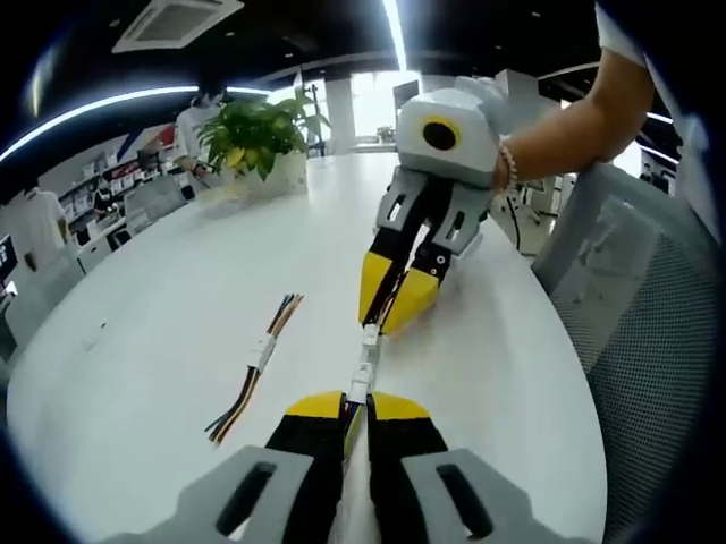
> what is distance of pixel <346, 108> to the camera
about 391.9 cm
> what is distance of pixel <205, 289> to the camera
about 26.6 cm
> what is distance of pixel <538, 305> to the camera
about 19.5 cm
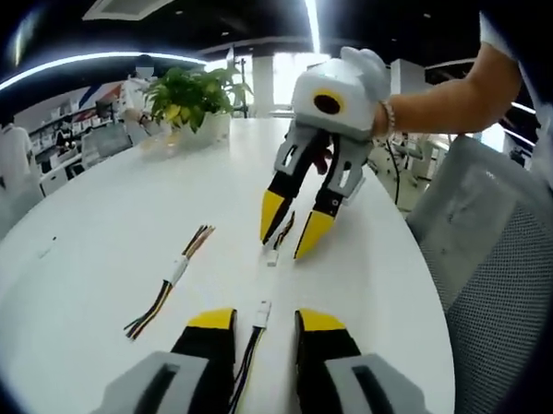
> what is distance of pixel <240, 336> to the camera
about 11.7 cm
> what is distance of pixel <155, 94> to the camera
about 50.2 cm
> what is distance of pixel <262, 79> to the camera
about 418.6 cm
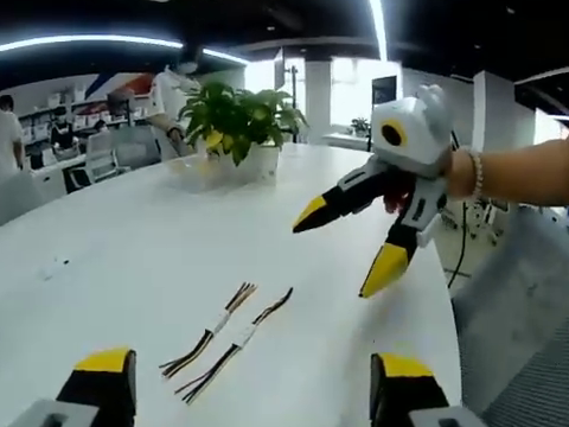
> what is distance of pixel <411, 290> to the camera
about 30.6 cm
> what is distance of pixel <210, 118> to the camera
about 67.0 cm
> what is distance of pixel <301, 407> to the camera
about 15.7 cm
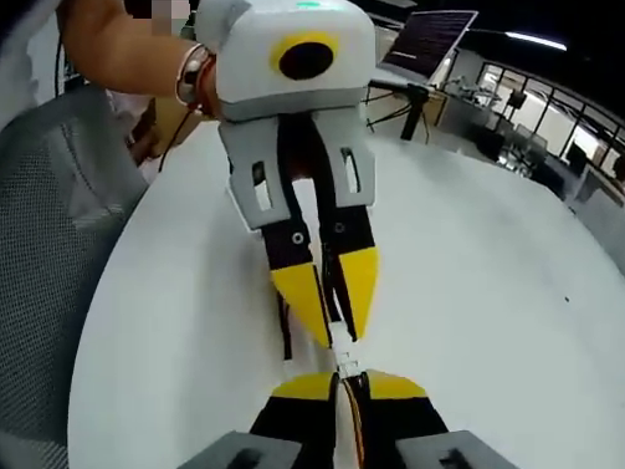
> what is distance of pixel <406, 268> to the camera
about 25.5 cm
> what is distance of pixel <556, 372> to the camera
about 16.0 cm
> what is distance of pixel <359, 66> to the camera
about 10.6 cm
